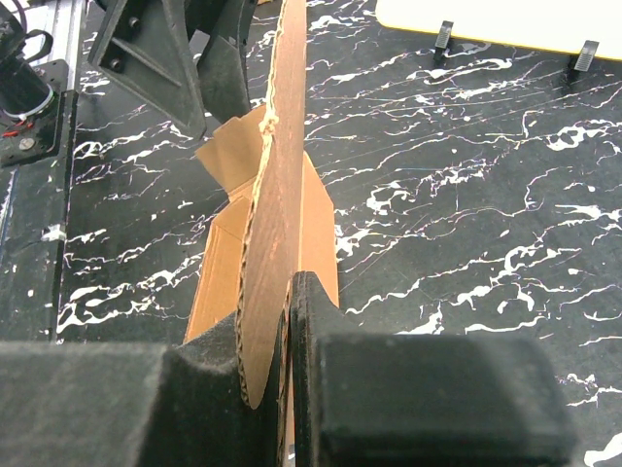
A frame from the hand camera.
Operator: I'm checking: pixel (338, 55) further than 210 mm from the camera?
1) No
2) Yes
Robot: 2
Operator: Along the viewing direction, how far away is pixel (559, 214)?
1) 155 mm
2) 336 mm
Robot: 2
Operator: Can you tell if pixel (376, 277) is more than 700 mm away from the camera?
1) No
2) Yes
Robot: 1
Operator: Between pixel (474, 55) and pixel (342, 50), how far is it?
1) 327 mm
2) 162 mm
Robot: 2
